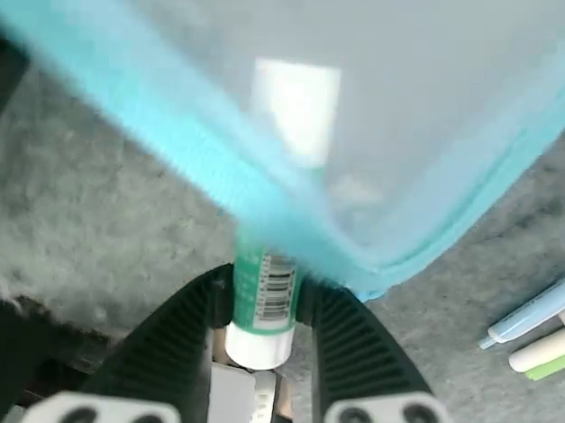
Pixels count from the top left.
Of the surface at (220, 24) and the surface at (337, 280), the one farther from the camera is the surface at (220, 24).
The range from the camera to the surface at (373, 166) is 184 millimeters.
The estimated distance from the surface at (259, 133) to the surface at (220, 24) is 45 millimeters.
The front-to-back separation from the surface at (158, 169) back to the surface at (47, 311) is 57 millimeters.
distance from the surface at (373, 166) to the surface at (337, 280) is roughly 76 millimeters
